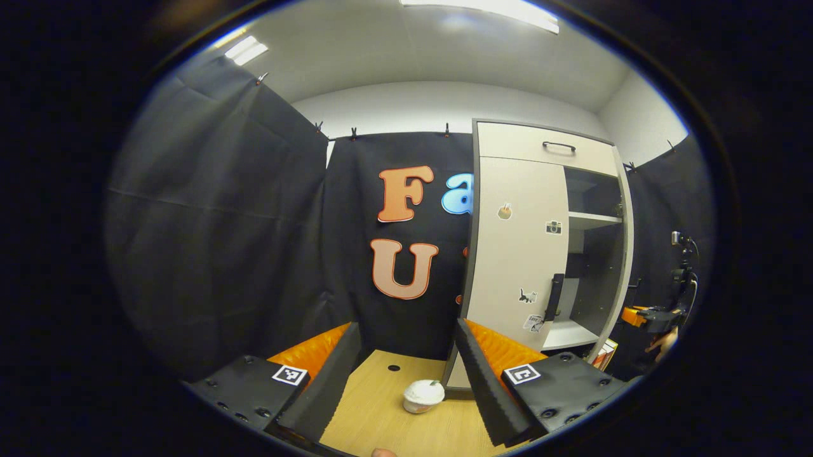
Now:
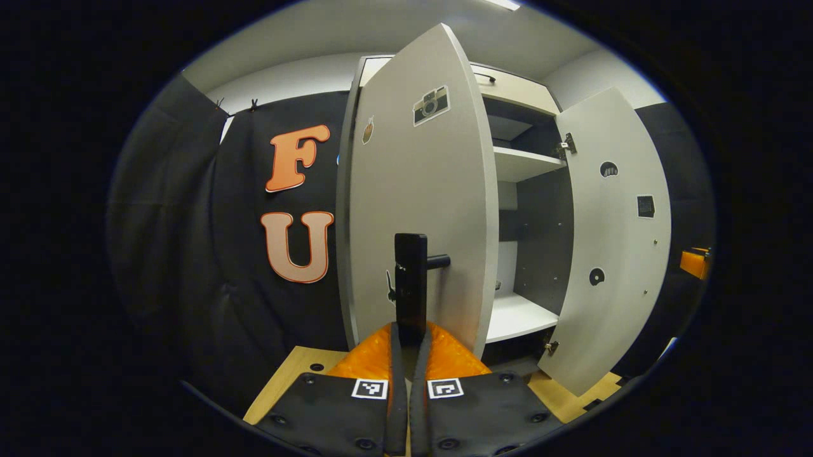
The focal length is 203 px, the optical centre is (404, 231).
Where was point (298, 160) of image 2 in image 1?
[407, 197]
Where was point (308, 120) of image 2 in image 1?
[411, 159]
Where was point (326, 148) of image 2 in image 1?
[431, 189]
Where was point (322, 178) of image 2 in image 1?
[429, 215]
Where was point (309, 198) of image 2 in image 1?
[417, 231]
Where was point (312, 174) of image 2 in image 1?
[420, 211]
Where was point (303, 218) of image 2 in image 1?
[412, 248]
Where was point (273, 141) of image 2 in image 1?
[382, 175]
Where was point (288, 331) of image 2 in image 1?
[370, 336]
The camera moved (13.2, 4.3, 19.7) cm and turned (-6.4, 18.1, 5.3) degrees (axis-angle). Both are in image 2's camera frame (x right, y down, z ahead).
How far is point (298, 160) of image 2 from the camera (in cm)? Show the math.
Same point in image 1: (407, 197)
Lens distortion: too large to triangulate
Estimated depth ≈ 70.4 cm
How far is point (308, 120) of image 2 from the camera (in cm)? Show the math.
Same point in image 1: (411, 159)
Lens distortion: too large to triangulate
Estimated depth ≈ 71.3 cm
